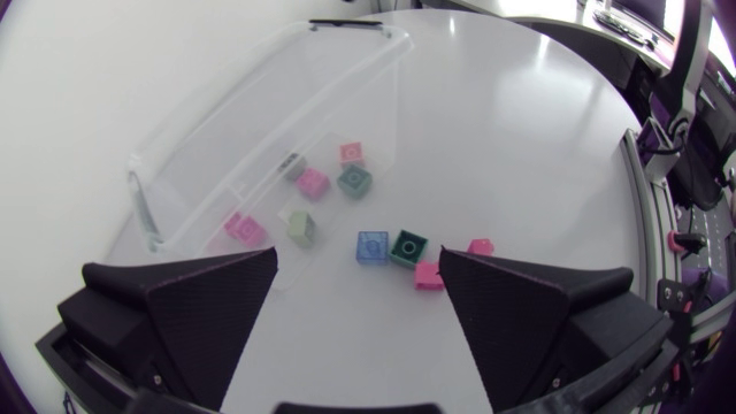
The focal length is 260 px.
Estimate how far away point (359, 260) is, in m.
0.263
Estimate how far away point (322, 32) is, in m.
0.275
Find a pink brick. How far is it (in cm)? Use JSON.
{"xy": [313, 183], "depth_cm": 22.4}
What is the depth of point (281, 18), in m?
0.666
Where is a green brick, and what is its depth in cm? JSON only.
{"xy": [303, 225], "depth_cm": 24.1}
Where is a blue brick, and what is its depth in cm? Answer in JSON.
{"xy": [372, 254], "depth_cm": 26.0}
